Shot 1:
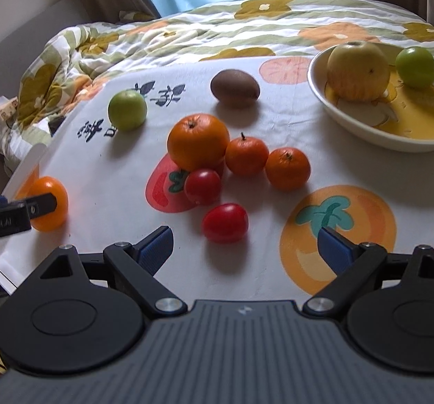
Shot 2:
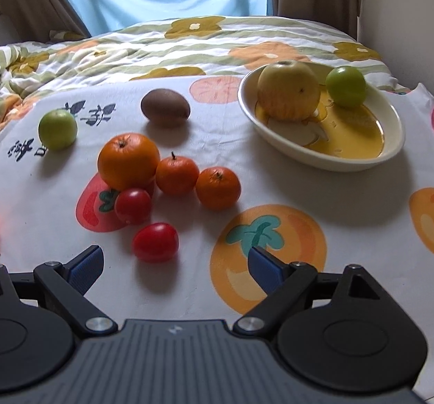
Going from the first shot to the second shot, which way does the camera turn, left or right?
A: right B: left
A: right
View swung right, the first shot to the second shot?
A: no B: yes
B: yes
